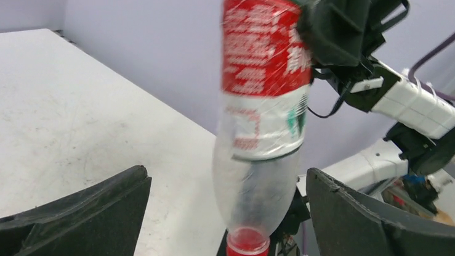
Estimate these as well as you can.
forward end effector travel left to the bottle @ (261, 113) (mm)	20
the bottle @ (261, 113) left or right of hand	right
